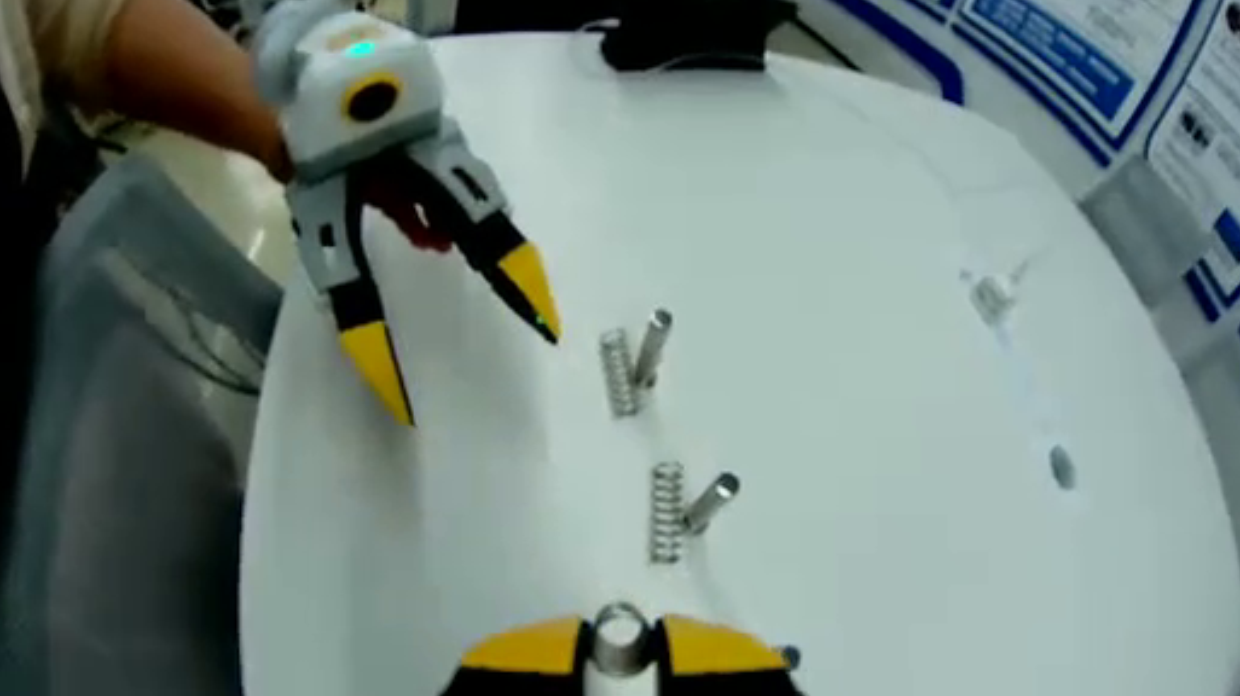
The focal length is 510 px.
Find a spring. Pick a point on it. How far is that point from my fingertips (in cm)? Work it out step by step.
Where the fingertips would meet: pixel (640, 610), depth ≈ 12.5 cm
Spring: pixel (668, 482), depth ≈ 26.9 cm
Forward = object depth − fingertip depth = 26.9 − 12.5 = 14.4 cm
Right of the fingertips ≈ 1.9 cm
Down from the fingertips ≈ -0.6 cm
Distance = √(forward² + right² + down²) = √(14.4² + 1.9² + (-0.6)²) = 14.5 cm
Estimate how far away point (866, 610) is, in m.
0.24
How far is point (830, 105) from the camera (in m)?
0.58
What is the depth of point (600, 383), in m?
0.30
